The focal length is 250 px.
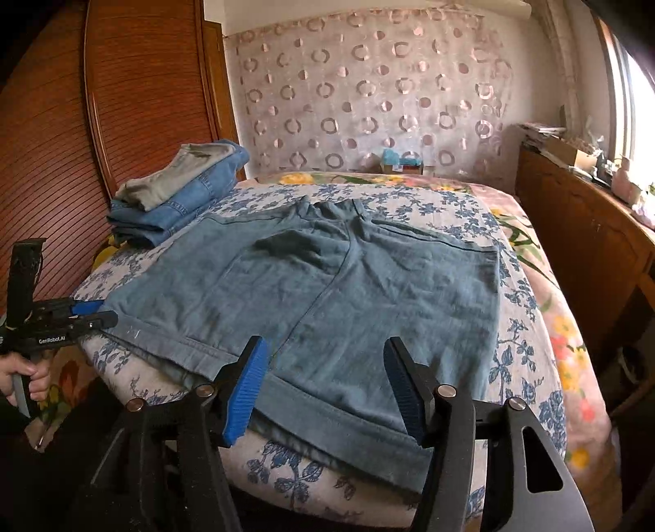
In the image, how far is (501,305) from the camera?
19.6cm

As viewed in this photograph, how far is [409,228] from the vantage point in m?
0.31

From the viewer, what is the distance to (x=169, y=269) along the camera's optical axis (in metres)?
0.29

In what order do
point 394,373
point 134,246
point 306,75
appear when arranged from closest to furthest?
point 394,373, point 134,246, point 306,75

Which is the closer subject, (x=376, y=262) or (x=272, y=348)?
(x=272, y=348)

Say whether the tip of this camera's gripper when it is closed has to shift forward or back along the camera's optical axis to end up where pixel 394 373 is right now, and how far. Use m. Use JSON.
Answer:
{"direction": "back", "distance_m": 0.032}

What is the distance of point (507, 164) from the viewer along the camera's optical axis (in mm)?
1475

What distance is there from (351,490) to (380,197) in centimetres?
40.8

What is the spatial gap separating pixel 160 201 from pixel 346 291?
33.9 cm

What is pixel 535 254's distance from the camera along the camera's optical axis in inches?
25.76

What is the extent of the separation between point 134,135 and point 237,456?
1.16 meters

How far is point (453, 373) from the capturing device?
0.488 feet

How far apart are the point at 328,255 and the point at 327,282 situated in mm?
40

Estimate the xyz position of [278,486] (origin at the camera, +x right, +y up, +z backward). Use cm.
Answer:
(-2.7, -12.0, -11.0)

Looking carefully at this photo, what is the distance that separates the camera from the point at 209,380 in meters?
0.16

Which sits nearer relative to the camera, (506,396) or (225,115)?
(506,396)

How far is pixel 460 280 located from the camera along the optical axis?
0.22m

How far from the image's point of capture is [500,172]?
5.046 feet

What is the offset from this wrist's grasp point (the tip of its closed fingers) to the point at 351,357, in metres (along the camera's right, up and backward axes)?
(0.017, -0.018, -0.043)

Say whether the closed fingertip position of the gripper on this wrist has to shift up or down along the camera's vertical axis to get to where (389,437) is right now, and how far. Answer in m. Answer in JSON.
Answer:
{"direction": "down", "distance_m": 0.052}

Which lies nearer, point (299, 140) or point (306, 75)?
point (306, 75)

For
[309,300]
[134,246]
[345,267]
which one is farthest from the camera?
[134,246]

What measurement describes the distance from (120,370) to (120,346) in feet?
0.12

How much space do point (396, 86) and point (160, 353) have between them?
82.72 inches

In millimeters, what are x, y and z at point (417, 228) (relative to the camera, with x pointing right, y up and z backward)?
(118, 66, -305)

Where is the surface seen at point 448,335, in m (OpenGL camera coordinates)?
(0.094, -0.043, -0.175)

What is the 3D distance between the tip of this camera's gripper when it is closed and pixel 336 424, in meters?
0.05
